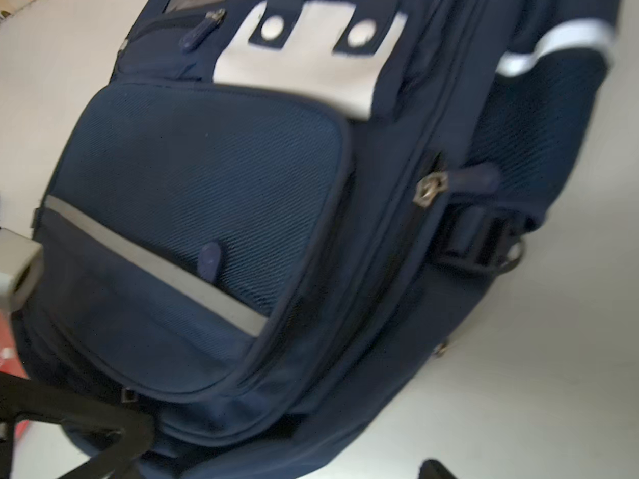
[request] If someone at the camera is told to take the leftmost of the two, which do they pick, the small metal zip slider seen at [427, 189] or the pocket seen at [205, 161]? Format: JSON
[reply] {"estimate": "the pocket"}
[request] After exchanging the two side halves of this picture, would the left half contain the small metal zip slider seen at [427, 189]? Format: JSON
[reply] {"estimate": "yes"}
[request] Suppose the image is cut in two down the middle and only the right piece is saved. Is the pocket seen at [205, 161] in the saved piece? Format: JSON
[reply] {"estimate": "no"}
